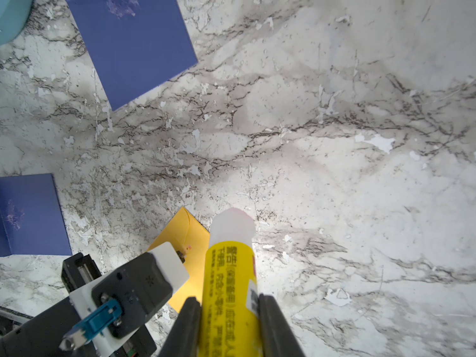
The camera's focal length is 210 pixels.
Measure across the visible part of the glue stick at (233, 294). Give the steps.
Actual size ≈ 2.0 cm
Opposite edges: (203, 294), (258, 294)
Size in pixels = 258 - 203 = 55 px
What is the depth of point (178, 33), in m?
0.209
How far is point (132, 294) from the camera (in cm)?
11.6
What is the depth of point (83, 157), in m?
0.261
